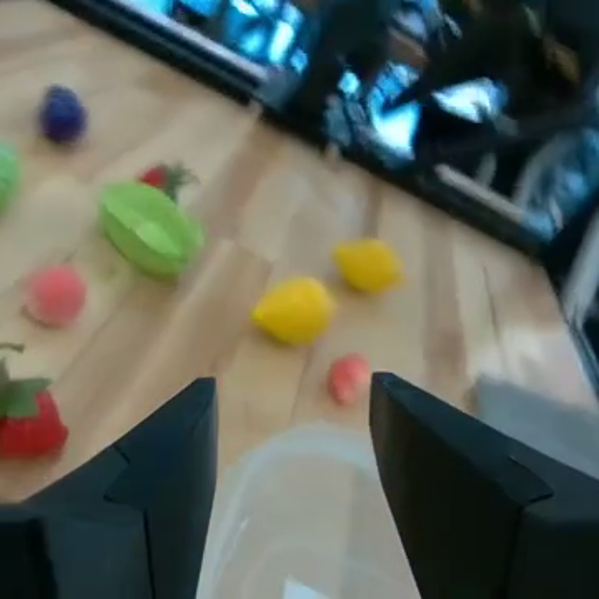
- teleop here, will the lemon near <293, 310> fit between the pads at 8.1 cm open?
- Yes.
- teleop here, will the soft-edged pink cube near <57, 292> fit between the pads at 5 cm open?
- Yes.
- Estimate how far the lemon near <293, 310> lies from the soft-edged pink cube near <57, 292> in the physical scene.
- A straight line from the soft-edged pink cube near <57, 292> to the lemon near <293, 310> would be 14.1 cm long.
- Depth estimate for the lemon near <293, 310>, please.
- From the viewpoint of this photo, the lemon near <293, 310> is 33.9 cm away.
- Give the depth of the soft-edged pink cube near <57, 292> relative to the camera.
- The depth at the soft-edged pink cube near <57, 292> is 28.0 cm.
